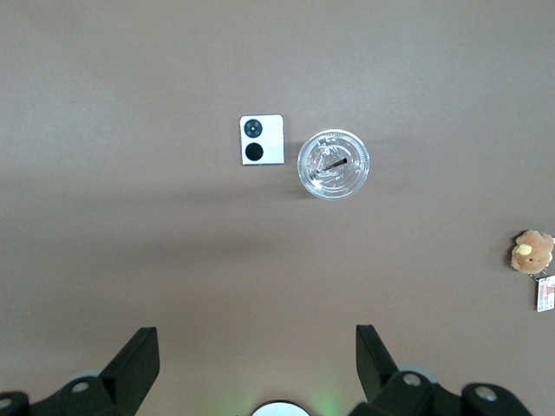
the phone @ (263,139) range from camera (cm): 59.2
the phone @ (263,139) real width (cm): 7.7
